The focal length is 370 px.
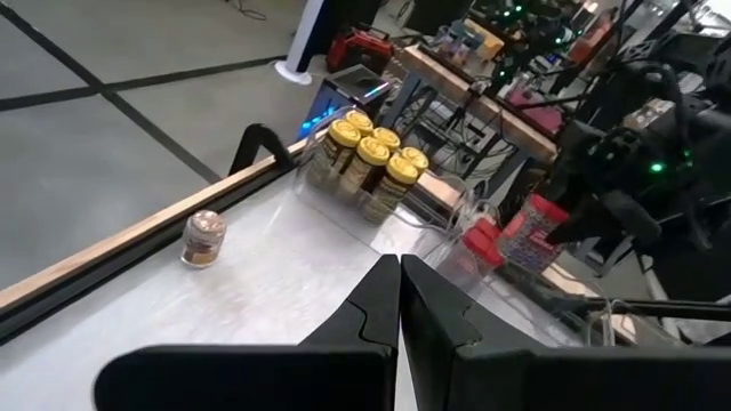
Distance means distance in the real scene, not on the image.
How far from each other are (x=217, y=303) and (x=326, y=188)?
0.25 m

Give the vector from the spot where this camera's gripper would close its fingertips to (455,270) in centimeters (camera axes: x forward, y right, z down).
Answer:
(40.6, 11.1, 6.7)

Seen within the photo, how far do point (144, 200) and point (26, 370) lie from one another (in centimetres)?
134.9

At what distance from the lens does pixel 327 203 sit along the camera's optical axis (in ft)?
1.91

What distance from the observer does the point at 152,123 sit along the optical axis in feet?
5.91

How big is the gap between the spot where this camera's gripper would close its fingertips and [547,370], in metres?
0.07

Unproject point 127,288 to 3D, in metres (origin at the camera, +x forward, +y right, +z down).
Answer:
(0.361, -0.237, 0.079)

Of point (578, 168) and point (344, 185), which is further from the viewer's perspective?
point (344, 185)

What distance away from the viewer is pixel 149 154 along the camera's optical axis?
5.410ft

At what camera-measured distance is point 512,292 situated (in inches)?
25.46

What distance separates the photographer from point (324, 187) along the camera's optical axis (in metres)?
0.58

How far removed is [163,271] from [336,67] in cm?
303.4

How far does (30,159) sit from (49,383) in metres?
1.51

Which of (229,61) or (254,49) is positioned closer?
(229,61)

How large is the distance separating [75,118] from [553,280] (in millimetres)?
1937

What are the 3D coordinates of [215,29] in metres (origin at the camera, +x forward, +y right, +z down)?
(2.870, -1.193, -1.403)

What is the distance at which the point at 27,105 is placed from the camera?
1.53 meters

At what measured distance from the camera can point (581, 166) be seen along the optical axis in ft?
1.29

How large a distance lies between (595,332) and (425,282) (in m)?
0.61

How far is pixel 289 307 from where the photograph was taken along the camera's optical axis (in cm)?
43.0

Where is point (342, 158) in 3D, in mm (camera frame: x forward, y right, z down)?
(559, -39, -76)

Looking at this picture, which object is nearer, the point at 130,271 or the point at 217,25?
the point at 130,271

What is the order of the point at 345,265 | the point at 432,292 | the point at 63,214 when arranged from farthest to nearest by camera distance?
the point at 63,214, the point at 345,265, the point at 432,292

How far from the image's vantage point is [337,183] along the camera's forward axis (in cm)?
56.4

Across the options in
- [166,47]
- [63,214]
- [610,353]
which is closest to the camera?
[610,353]

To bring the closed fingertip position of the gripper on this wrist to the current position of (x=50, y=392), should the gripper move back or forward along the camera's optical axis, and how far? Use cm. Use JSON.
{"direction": "forward", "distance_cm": 17.3}

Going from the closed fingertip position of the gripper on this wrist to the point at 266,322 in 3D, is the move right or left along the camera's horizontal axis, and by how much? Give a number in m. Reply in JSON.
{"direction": "left", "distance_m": 0.121}
